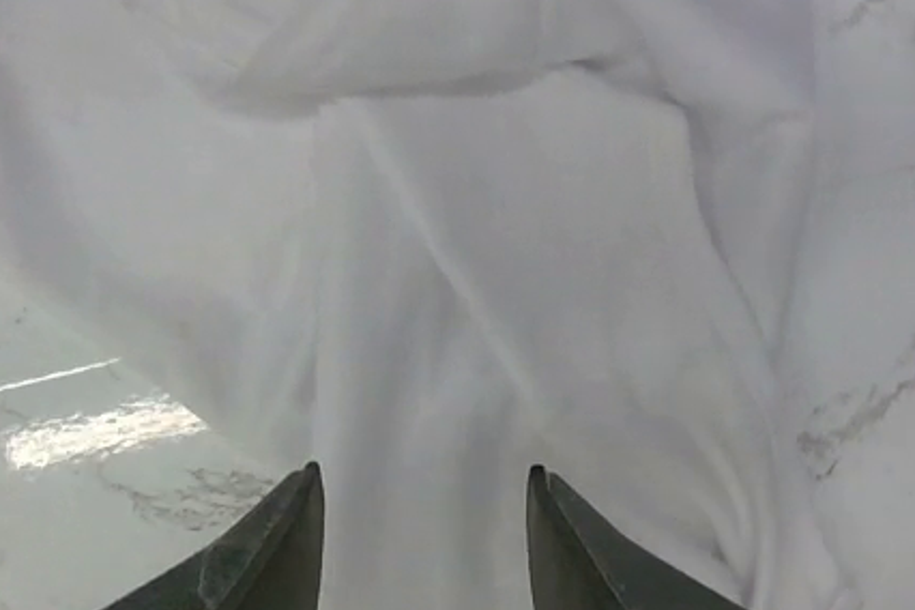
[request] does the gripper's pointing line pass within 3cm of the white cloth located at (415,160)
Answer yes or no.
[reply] no
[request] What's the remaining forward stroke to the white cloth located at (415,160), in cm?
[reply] ~17.0cm
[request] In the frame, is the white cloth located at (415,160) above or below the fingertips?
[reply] above
